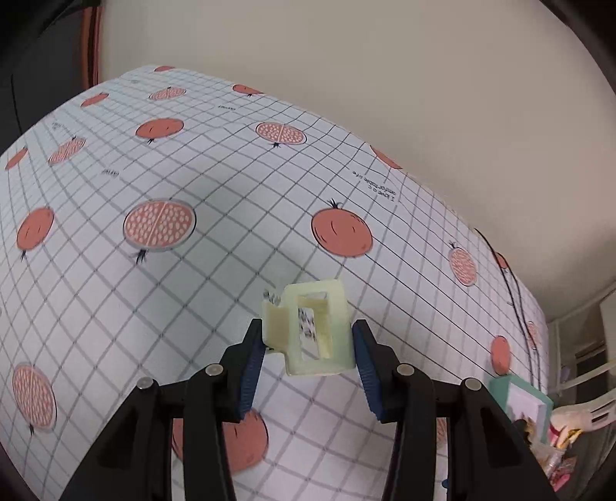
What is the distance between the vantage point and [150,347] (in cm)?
13.3

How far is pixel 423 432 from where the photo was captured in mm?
45

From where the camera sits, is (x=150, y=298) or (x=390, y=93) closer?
(x=150, y=298)

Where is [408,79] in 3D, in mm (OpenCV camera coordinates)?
(164, -299, 267)

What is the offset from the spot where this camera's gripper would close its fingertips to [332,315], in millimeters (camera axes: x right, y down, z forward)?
(13, -9, -11)

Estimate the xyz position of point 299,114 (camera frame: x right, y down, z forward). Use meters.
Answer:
(-0.013, -0.254, 0.341)

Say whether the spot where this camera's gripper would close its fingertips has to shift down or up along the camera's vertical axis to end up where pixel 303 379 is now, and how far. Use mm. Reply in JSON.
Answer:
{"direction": "down", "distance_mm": 48}

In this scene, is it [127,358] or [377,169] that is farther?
[377,169]

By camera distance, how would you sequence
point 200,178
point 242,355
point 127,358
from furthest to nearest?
1. point 200,178
2. point 127,358
3. point 242,355

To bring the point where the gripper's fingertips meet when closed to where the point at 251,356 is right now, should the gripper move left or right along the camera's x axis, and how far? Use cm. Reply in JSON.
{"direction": "left", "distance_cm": 2.1}

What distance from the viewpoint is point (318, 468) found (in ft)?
0.412

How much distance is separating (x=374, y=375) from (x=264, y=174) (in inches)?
9.08

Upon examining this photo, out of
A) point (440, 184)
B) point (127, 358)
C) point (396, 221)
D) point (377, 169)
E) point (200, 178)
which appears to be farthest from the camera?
point (440, 184)

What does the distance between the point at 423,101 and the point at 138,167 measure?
1.371 ft

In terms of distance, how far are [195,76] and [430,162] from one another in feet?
1.696

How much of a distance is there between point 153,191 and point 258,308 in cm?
15.9

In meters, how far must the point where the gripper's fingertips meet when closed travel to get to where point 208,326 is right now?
0.075

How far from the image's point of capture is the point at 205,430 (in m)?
0.048

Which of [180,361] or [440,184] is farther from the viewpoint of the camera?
[440,184]

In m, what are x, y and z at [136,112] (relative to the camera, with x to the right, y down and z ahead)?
(-0.273, -0.246, 0.246)

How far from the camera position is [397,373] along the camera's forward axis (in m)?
0.071

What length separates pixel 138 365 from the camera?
0.123 m

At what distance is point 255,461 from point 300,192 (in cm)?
25.1

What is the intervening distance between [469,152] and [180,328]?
463 mm

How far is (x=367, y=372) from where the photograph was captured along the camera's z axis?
3.33 inches

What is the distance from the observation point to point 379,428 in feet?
0.500

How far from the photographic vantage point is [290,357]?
0.110m
